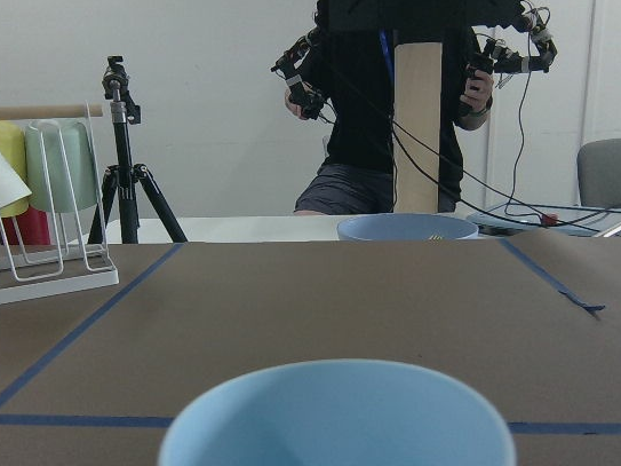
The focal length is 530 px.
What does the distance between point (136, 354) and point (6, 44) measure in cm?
255.3

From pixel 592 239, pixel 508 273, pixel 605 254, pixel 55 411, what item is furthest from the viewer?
pixel 592 239

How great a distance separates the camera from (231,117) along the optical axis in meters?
2.453

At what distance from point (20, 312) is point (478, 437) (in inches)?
16.81

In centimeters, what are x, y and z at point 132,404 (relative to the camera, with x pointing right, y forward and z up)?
(-10.5, 30.7, -10.1)

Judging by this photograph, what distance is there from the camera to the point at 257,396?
0.183 m

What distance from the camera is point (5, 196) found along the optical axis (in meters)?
0.456

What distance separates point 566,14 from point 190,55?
5.410 ft

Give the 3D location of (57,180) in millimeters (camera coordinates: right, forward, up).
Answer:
(-251, 523, 52)

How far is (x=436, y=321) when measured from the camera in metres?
0.418

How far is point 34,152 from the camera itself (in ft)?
1.688

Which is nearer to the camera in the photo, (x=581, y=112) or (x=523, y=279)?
(x=523, y=279)

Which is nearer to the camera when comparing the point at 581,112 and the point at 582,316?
the point at 582,316

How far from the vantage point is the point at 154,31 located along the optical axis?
2.370 metres

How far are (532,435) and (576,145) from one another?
2.520 metres

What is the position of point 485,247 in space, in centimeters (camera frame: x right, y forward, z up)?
(20.3, 62.4, -1.7)

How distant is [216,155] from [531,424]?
91.71 inches

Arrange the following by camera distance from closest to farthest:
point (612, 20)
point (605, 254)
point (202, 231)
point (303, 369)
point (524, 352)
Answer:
1. point (303, 369)
2. point (524, 352)
3. point (605, 254)
4. point (202, 231)
5. point (612, 20)

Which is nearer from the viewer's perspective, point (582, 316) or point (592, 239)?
point (582, 316)

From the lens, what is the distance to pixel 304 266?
0.573 meters

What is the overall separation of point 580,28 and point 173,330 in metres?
2.522

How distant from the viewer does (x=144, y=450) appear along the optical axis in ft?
0.867

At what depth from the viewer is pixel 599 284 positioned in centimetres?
49.2
